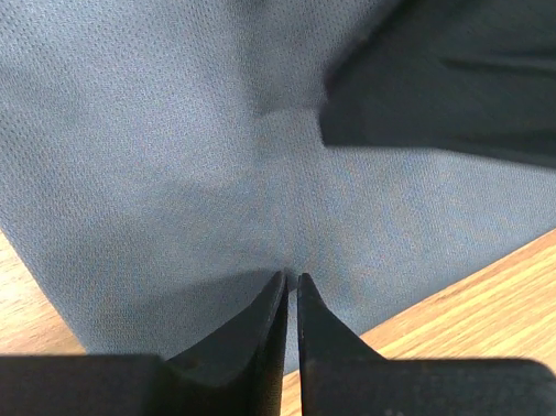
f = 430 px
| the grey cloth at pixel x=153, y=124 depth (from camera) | 4.8 inches |
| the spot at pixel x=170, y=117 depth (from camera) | 4.9 inches |
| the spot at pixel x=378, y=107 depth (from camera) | 3.9 inches |
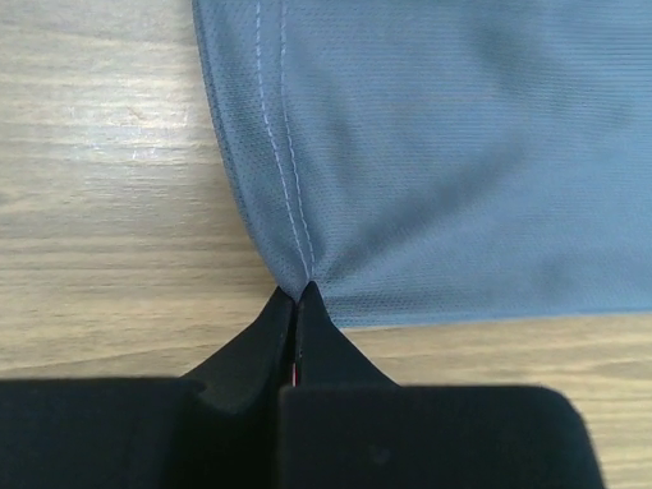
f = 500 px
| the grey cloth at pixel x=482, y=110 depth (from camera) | 5.6 inches |
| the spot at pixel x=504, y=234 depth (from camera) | 6.3 inches |
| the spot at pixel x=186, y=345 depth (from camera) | 6.8 inches |
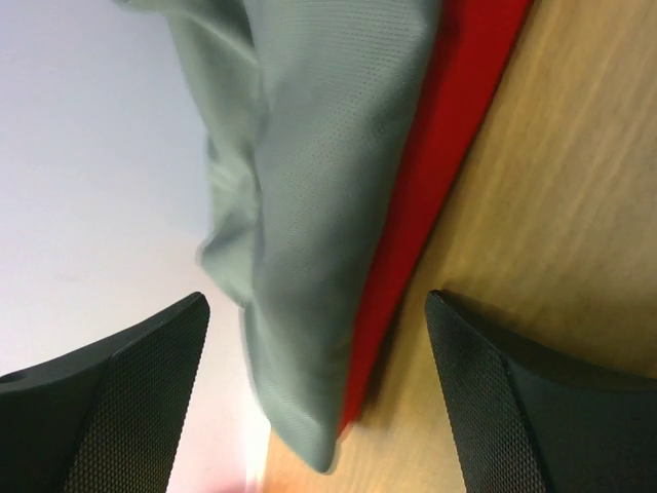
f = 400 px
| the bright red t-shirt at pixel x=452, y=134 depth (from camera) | 4.9 inches |
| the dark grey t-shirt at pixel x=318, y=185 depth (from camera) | 5.2 inches |
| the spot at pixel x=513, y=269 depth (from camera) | 4.6 inches |
